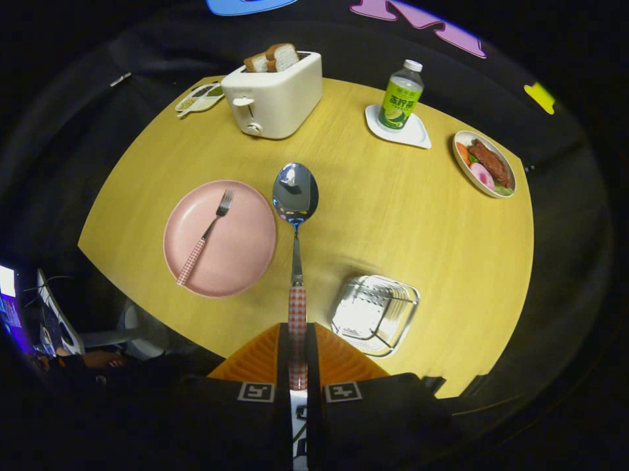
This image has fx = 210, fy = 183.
estimated depth of the white toaster located at 273,95: 25.2 cm
camera-to-small condiment dish located at 198,99 distance: 42.4 cm
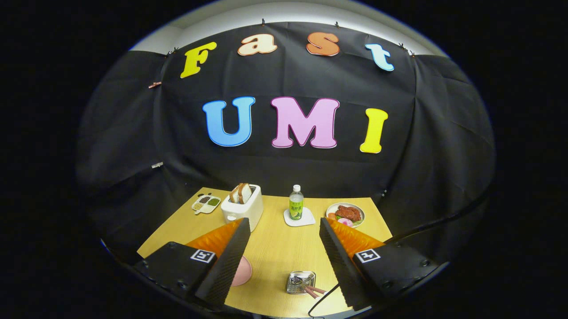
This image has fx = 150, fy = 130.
estimated depth of the small divided tray located at 206,204: 72.2 cm
camera-to-point at 366,200 distance: 76.3 cm
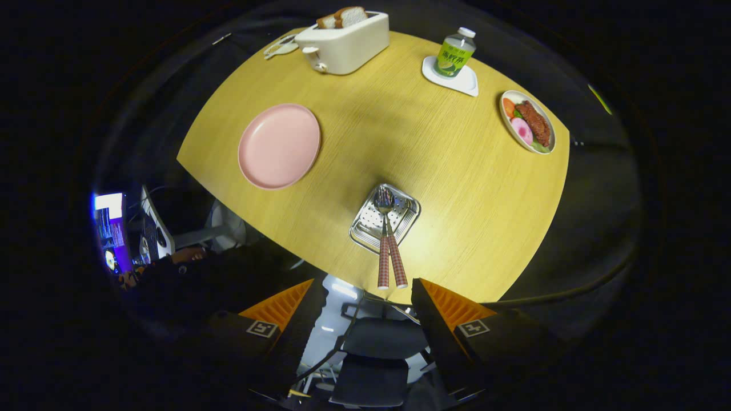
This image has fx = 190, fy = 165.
estimated depth of the perforated steel cutlery holder located at 365,225: 34.7 cm
camera-to-bare pink plate located at 279,145 distance: 33.9 cm
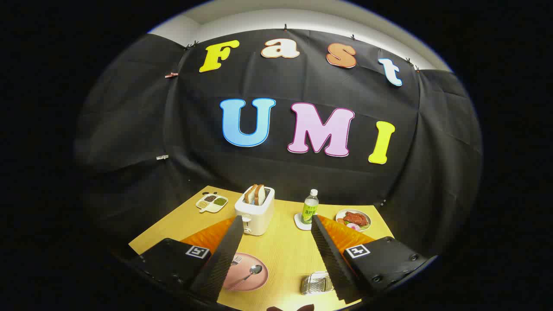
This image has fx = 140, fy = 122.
estimated depth of the point at 212,238: 9.0 cm
camera-to-point at 265,239 distance: 49.8 cm
